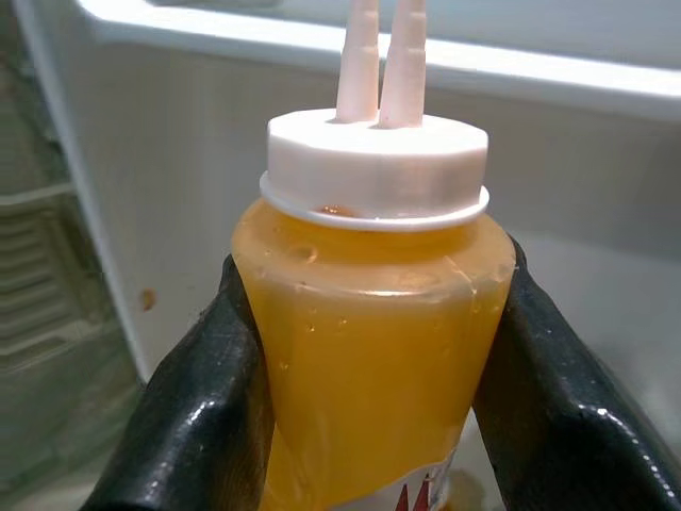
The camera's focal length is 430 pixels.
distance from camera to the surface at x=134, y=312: 275 mm.
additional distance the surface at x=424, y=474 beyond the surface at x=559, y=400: 24 mm.
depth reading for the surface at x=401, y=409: 66 mm.
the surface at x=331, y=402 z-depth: 65 mm.
